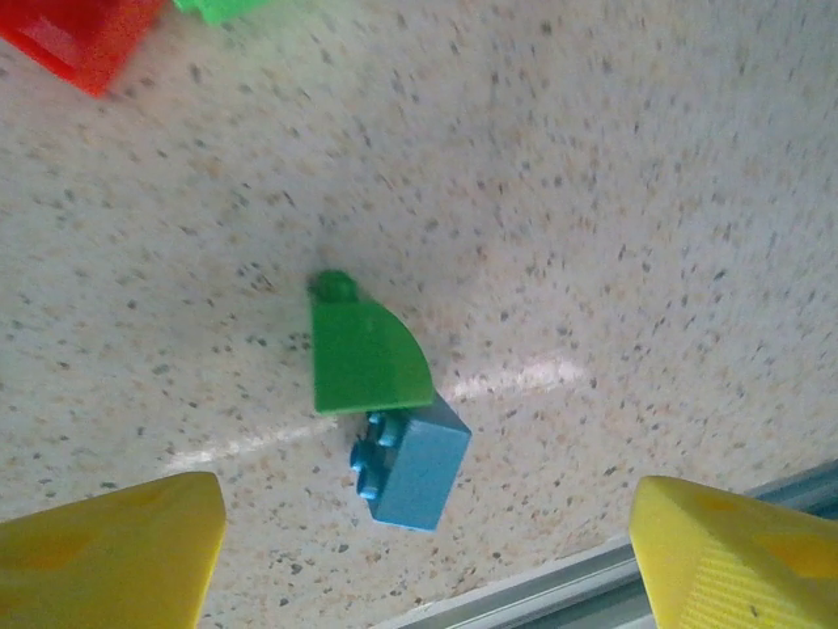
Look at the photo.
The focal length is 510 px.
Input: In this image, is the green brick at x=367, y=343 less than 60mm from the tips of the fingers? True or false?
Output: True.
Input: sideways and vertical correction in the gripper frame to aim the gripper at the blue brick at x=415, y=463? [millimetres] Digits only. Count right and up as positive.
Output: (-3, -26)
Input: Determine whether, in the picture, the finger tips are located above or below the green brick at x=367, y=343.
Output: Below.
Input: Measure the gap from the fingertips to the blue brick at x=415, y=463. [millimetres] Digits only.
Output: 46
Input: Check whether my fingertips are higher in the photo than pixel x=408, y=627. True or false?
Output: True.
